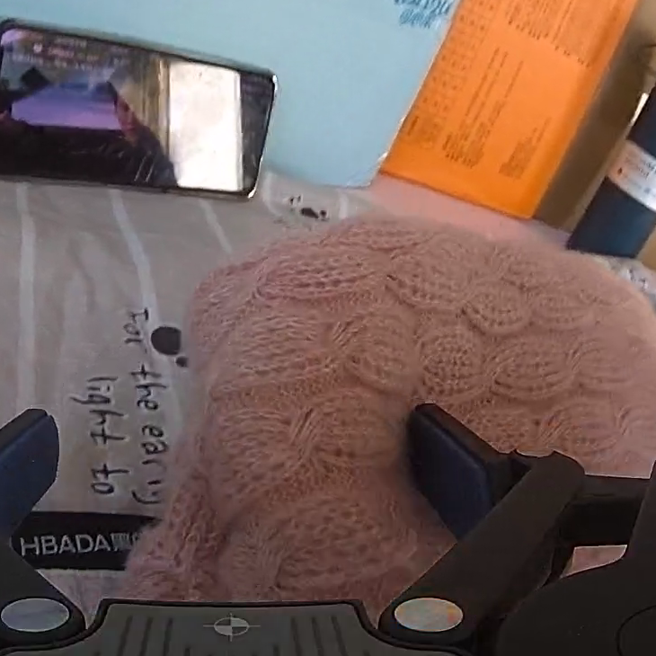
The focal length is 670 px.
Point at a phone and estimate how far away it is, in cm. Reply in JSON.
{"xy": [75, 105], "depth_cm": 31.3}
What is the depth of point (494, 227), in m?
0.514
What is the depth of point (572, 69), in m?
0.507
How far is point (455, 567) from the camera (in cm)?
7.0
